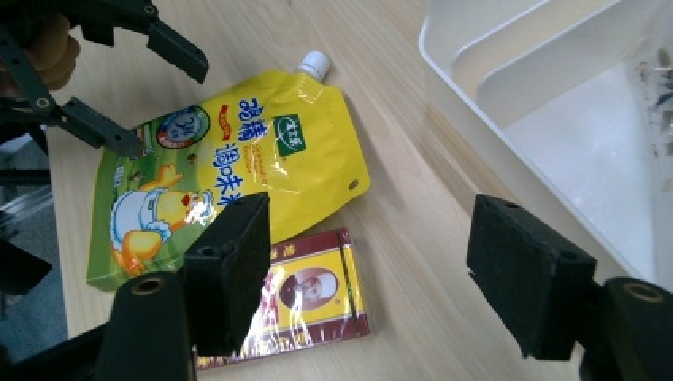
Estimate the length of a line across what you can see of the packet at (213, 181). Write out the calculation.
Actual span ≈ 19.6 cm
Opposite edges: (93, 233), (351, 123)
Span in pixels = √((351 − 93)² + (233 − 123)²) = 280 px
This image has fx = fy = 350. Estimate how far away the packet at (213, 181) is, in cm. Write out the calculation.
Distance = focal length × actual span ÷ span in pixels = 350 × 19.6 ÷ 280 = 24.5 cm
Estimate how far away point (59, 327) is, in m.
0.328
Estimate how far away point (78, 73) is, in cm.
35.7
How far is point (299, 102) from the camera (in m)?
0.254
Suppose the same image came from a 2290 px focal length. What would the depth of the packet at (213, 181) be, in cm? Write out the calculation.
Distance = focal length × actual span ÷ span in pixels = 2290 × 19.6 ÷ 280 = 160.3 cm
